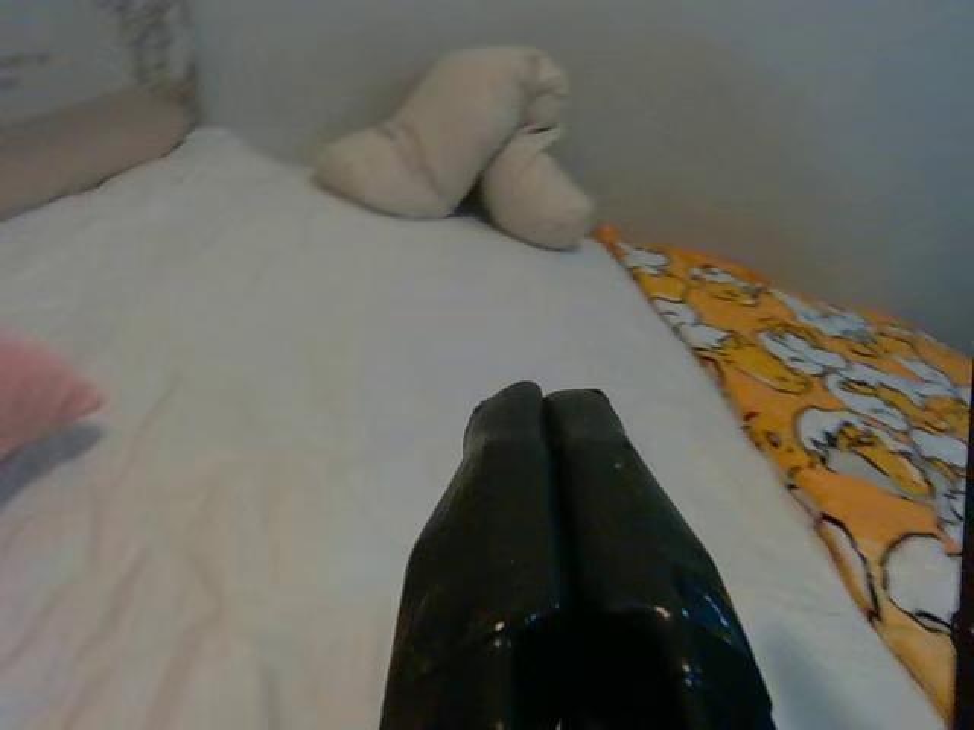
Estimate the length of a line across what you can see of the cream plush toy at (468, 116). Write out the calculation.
True size: about 27.4 cm
Edge pixels: (448, 215), (483, 49)
Apparent size = sqrt((483 - 448)^2 + (215 - 49)^2) = 170 px
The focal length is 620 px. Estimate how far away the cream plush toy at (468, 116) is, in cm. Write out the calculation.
Depth = focal length * true size / apparent size = 620 * 27.4 / 170 = 99.9 cm
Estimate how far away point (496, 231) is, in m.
1.076
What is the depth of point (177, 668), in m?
0.286
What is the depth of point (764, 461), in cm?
63.5
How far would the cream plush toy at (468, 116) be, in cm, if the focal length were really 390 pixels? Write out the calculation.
Depth = focal length * true size / apparent size = 390 * 27.4 / 170 = 62.9 cm
